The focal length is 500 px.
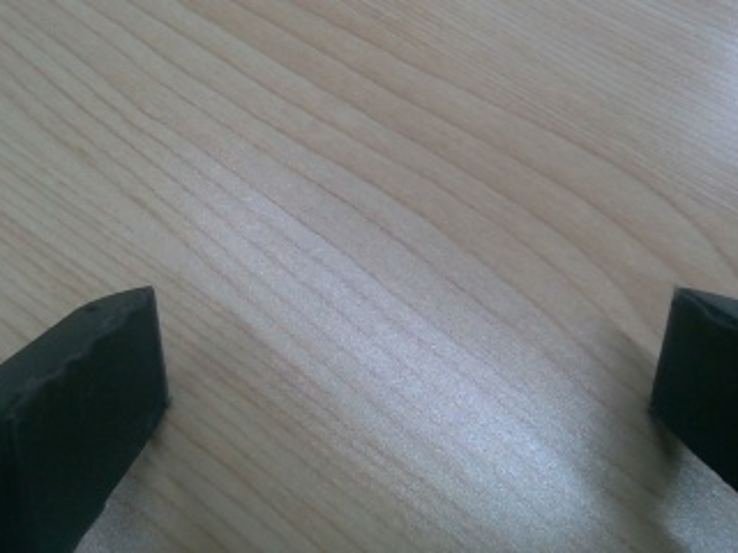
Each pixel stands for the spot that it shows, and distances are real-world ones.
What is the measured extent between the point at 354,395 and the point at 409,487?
1.9cm

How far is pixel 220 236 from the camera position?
0.112m

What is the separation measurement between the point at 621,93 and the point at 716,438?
9.4cm

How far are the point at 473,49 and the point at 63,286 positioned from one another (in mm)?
119

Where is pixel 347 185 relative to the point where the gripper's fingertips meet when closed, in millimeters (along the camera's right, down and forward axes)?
(-13, -28, 6)

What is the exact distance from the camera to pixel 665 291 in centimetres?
10.7

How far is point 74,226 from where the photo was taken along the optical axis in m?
0.113

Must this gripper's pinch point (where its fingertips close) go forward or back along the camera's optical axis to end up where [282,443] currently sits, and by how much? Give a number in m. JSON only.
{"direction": "back", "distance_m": 0.020}

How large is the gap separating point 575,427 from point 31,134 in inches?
5.63

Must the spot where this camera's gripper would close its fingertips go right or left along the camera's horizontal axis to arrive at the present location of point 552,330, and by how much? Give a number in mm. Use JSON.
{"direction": "right", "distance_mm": 30}

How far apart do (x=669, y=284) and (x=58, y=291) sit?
0.131 m

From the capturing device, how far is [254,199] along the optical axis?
11.6 centimetres

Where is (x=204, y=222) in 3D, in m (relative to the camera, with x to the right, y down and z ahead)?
(-0.037, -0.012, 0.113)

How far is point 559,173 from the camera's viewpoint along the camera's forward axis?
12.0 cm

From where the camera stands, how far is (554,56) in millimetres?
138

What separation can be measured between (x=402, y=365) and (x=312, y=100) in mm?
74

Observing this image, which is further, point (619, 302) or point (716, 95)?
point (716, 95)

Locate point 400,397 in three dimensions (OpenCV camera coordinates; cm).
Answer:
(0.6, 2.3, 9.7)

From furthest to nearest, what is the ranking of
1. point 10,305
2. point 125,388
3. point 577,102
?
point 577,102, point 10,305, point 125,388

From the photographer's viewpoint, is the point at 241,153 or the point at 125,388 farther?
the point at 241,153

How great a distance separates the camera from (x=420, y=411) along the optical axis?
0.313 feet

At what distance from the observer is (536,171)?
0.120m

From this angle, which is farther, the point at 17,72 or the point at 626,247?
the point at 17,72

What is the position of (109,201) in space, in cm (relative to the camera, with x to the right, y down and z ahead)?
(-6.1, -1.8, 11.6)

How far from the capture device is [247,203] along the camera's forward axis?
11.6cm

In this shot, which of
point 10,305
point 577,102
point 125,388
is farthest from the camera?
point 577,102

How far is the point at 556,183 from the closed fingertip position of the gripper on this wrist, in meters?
0.047
